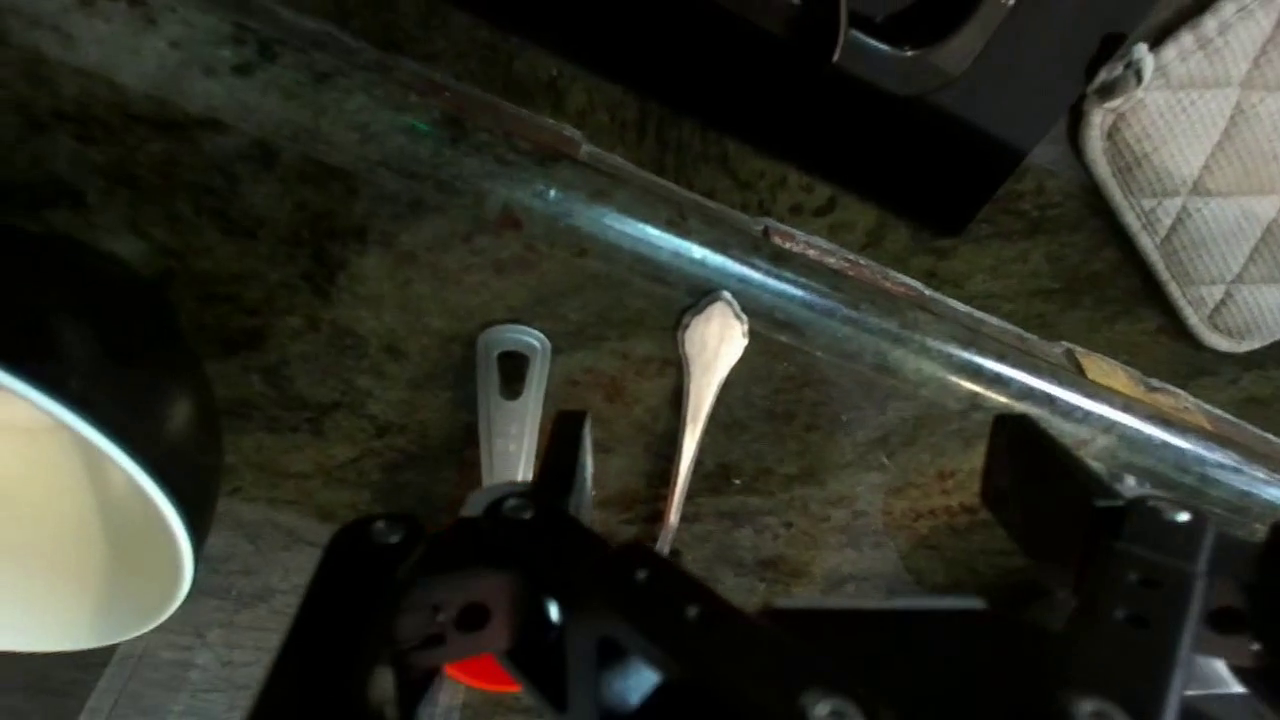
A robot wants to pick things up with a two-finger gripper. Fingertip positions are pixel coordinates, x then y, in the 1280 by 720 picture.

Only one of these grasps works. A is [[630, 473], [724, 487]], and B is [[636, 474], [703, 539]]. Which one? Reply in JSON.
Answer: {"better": "A", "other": "slips"}

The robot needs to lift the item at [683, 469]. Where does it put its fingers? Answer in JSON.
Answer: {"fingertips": [[638, 441], [730, 452]]}

